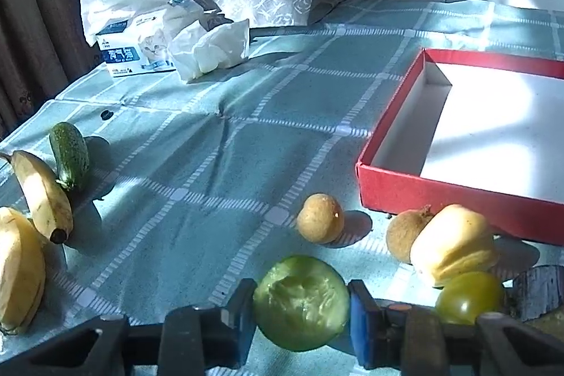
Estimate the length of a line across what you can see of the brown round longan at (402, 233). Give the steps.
Physical span ~ 2.7 cm
Edge pixels: (392, 256), (414, 210)
Apparent span = sqrt((414 - 392)**2 + (256 - 210)**2) = 51 px
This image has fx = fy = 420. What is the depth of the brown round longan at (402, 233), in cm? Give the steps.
Depth = focal length * physical span / apparent span = 420 * 2.7 / 51 = 22.2 cm
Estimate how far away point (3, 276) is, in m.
0.228
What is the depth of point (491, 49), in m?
0.414
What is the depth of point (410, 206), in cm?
23.8
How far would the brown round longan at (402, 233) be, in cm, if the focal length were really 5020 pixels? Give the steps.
Depth = focal length * physical span / apparent span = 5020 * 2.7 / 51 = 265.8 cm
